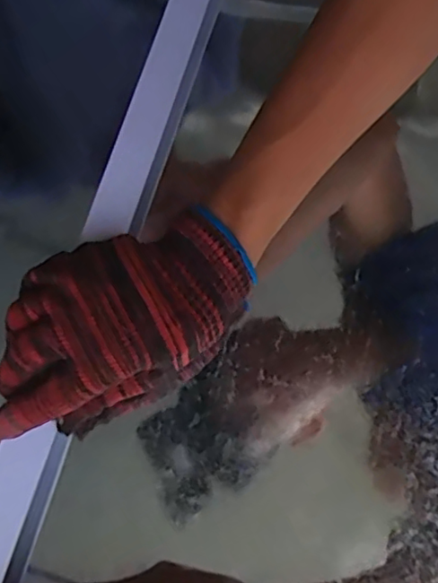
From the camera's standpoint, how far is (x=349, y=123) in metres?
0.35

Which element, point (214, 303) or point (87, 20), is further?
point (87, 20)

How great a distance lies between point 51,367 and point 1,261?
71.8 cm

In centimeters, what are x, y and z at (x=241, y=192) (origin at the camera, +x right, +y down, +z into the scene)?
(1.2, -5.6, 34.3)

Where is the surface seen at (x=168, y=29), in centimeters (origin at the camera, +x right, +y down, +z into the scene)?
(-3.6, -18.7, 42.0)

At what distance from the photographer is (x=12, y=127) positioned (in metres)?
0.78

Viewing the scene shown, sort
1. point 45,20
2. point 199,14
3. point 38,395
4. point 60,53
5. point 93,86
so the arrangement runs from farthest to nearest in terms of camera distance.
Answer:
point 93,86 → point 60,53 → point 45,20 → point 199,14 → point 38,395

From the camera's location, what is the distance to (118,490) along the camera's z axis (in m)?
0.83

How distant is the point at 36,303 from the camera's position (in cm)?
32.2

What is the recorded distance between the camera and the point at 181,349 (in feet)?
1.08

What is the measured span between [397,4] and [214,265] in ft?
0.55

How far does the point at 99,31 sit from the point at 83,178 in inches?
11.70

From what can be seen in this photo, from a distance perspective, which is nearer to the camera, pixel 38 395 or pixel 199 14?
pixel 38 395

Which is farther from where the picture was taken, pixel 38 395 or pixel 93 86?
pixel 93 86

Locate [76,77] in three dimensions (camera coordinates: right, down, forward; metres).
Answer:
(-0.183, -0.276, 0.753)

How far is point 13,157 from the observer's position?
0.82m

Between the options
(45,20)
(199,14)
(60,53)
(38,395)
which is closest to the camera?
(38,395)

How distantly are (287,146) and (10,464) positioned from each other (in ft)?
0.76

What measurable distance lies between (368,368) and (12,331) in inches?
8.28

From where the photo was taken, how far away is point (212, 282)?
1.120 feet

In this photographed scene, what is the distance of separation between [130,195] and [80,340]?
12.8 cm

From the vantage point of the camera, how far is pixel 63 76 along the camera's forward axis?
0.74 m

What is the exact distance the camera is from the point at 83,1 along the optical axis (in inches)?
25.51
